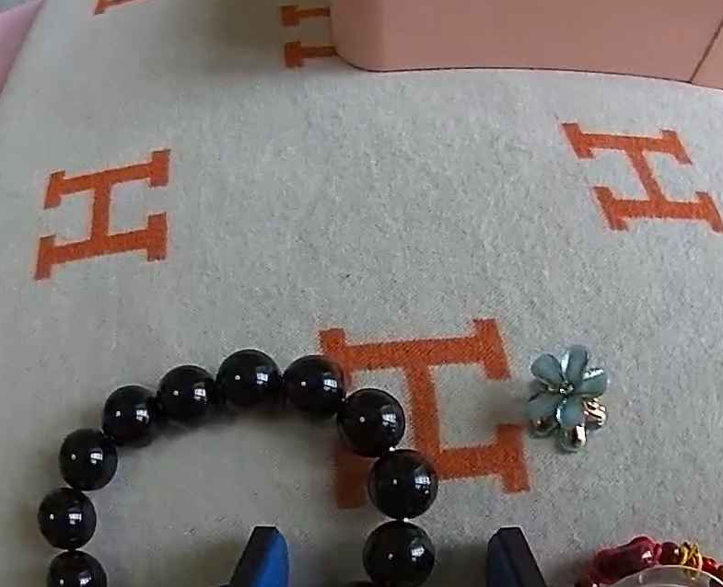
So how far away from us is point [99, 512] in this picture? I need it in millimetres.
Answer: 122 millimeters
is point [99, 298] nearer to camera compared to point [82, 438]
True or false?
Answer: False
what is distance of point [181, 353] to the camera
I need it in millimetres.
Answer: 141 millimeters
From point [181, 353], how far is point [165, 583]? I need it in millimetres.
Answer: 58 millimeters
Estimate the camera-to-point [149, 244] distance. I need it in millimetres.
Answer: 158 millimeters
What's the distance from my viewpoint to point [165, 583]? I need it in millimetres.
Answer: 114 millimeters
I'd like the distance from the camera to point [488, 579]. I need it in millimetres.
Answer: 106 millimeters
